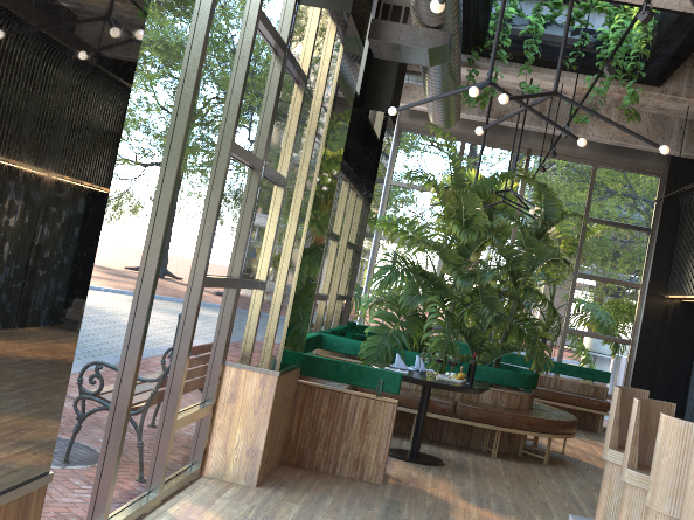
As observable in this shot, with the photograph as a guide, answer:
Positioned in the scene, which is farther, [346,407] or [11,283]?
[346,407]

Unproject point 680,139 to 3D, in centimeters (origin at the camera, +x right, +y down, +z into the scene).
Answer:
(454, -164, 1399)

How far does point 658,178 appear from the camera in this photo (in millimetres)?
14861

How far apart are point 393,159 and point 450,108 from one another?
3.73 m

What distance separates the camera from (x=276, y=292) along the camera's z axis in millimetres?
7054

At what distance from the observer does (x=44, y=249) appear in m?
2.74

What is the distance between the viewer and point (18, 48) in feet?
7.73

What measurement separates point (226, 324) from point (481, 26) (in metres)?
4.30

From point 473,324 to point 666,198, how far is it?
4798 mm

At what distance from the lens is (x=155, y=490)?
6044mm

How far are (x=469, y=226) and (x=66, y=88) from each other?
9.03 metres

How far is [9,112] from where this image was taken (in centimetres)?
238

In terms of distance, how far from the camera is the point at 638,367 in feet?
47.9

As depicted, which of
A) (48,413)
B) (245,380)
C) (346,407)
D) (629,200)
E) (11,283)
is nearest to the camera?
(11,283)

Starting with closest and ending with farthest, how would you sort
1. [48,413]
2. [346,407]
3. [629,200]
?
[48,413], [346,407], [629,200]

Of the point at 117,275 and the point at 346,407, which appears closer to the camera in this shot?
the point at 117,275

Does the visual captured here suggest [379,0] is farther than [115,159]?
Yes

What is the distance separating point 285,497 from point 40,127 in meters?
4.76

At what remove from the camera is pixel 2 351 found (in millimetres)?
2620

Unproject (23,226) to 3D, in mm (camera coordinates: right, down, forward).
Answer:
(-801, -85, 2586)

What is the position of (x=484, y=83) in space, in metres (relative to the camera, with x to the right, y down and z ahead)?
(0.82, -1.06, 6.18)

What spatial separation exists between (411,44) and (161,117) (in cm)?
351

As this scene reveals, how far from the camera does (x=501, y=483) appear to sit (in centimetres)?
901
